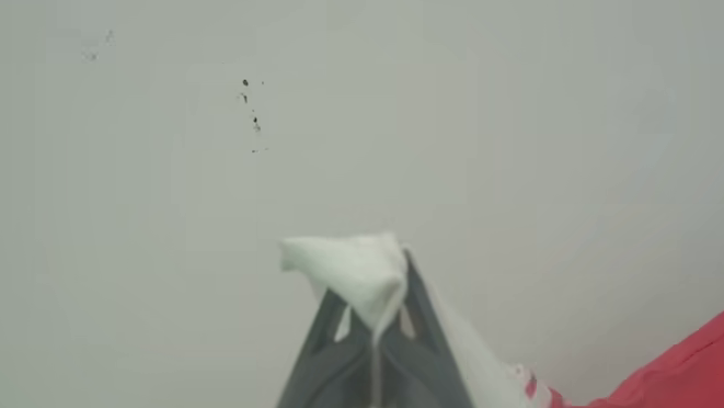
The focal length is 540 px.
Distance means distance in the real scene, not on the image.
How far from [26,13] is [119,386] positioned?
0.893ft

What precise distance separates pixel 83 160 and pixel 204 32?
4.96 inches

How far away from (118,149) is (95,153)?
14mm

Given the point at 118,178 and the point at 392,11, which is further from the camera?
the point at 392,11

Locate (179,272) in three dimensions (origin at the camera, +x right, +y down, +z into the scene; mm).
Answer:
(-120, 45, 359)

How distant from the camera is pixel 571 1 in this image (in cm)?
49.1

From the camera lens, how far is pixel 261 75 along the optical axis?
1.316 ft

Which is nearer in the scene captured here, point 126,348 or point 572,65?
point 126,348

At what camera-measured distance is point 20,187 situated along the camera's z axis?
34.1 centimetres

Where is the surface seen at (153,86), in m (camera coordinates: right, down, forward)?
(-0.142, -0.081, 0.379)

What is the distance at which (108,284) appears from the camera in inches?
13.74

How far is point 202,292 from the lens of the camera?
36.2 centimetres

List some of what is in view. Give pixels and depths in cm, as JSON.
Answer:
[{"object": "pale plain wall", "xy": [134, 128], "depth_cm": 36.6}]

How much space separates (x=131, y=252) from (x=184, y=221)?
3.8 centimetres

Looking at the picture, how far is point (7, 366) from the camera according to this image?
1.099ft

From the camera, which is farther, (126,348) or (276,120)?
(276,120)

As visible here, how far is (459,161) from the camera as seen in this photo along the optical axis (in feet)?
1.540

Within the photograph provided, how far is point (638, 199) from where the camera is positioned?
51.5 cm
